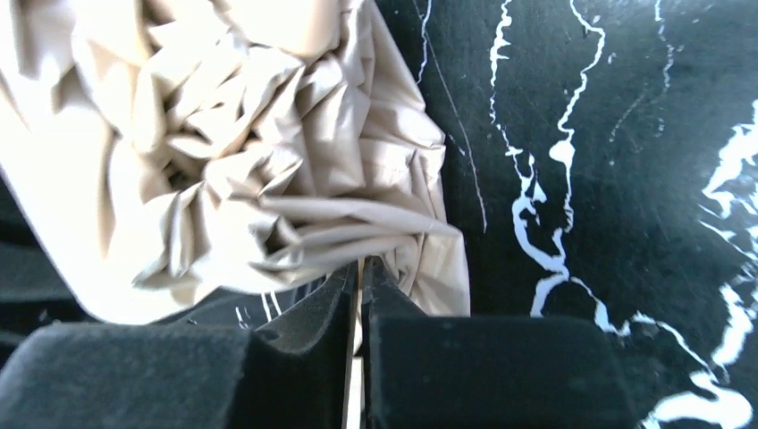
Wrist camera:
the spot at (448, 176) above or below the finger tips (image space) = above
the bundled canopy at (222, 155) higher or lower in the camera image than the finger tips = higher
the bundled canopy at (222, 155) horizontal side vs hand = left
